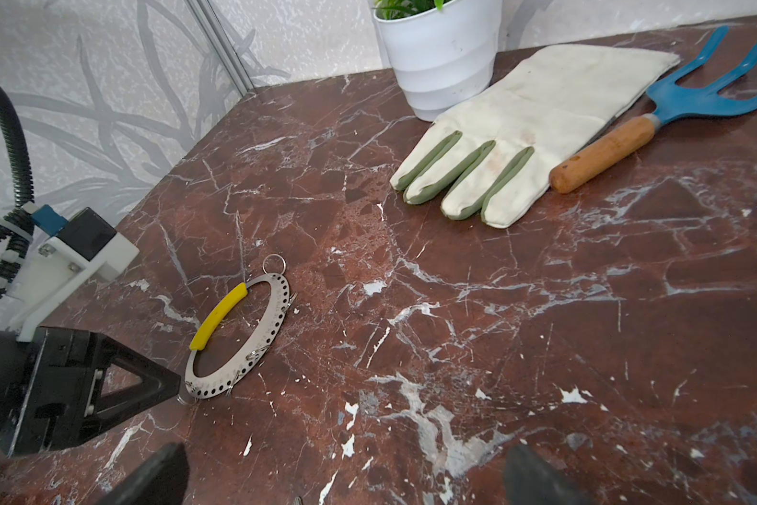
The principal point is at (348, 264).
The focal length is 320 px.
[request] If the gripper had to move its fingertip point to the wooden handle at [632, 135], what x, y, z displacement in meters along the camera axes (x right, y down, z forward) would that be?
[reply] (0.230, -0.152, 0.160)
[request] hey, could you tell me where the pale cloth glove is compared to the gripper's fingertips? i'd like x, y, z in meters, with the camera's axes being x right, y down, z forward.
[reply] (0.151, -0.168, 0.214)
